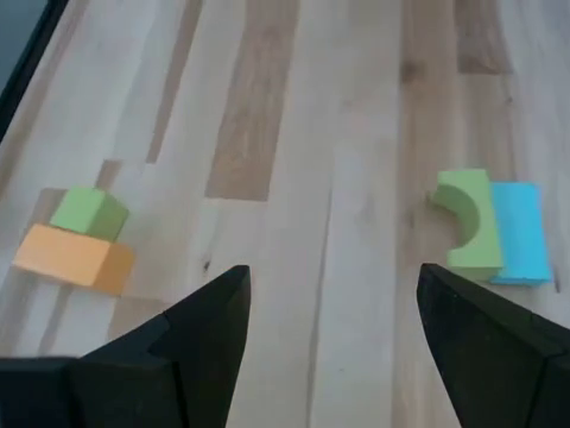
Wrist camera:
Which horizontal direction in the image must a gripper holding the light blue block at (525, 271) go to deliver it to the green block at (89, 214), left or right? -> left
Which way would a fan aimed from the green block at (89, 214) at the light blue block at (525, 271) push the air, right or left as seen by the camera? -> right
If you counted objects on each side of the photo's vertical midline, which side's count, right or left, would leave out the orange bar? -> right
